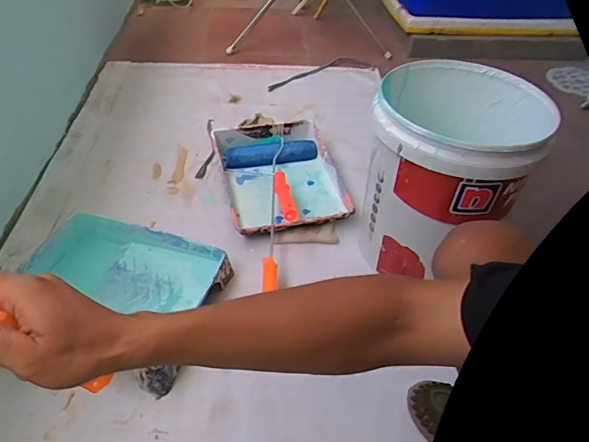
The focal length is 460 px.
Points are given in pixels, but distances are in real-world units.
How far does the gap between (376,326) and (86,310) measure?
0.739 ft

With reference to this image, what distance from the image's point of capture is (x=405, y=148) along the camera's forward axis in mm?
709

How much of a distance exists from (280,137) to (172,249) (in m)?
0.418

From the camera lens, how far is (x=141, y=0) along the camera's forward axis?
173.0 centimetres

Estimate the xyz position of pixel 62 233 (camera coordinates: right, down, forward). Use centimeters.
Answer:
(-44.1, 2.4, 87.2)

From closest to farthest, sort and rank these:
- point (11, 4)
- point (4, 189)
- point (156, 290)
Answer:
point (156, 290), point (4, 189), point (11, 4)

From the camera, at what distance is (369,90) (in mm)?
1424

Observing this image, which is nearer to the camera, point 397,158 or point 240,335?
point 240,335

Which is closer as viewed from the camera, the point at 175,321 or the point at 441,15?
the point at 175,321

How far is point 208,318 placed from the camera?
1.157ft

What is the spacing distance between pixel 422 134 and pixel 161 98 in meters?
0.903

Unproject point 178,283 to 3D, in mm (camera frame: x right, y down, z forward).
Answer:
(-215, 116, 849)

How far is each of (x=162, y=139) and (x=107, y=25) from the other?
577mm

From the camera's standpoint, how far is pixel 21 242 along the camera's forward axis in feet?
3.093

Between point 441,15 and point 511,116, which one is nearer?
point 511,116

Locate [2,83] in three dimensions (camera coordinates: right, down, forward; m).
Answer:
(-0.692, -0.327, 1.091)

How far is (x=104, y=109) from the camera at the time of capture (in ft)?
4.197

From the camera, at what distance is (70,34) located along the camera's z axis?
1328mm

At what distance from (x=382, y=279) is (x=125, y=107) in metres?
1.115

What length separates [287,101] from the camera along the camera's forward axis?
4.507 ft

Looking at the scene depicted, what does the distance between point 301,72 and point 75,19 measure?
689 mm

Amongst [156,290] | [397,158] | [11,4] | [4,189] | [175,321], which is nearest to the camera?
[175,321]

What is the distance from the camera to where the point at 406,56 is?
1585mm
